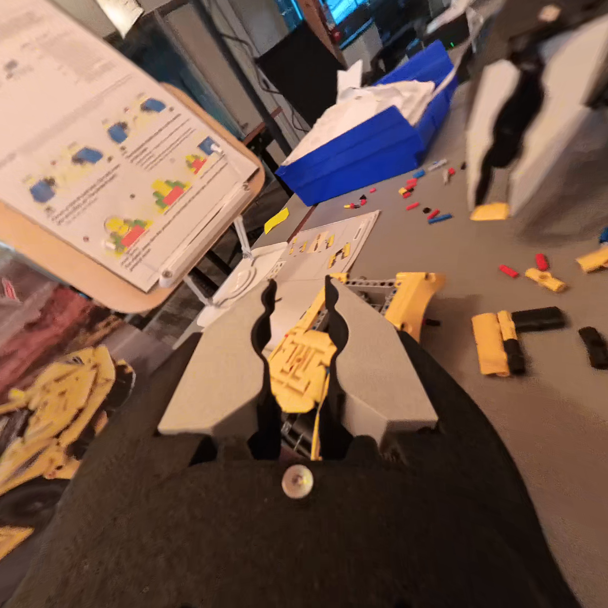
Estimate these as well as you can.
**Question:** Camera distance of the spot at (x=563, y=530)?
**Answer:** 11.7 centimeters

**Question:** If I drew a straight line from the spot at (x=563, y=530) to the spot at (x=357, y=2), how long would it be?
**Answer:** 734.6 centimeters

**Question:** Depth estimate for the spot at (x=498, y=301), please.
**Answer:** 20.0 centimeters

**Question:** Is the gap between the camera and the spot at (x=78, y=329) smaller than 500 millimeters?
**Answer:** yes

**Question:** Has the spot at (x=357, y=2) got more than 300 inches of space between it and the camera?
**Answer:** no

